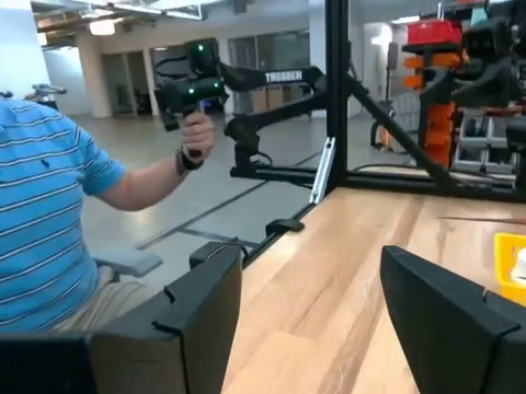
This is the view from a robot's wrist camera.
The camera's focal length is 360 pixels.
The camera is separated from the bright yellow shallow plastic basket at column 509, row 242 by 387mm.
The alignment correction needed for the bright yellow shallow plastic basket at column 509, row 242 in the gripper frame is 245mm to the right and 124mm down.
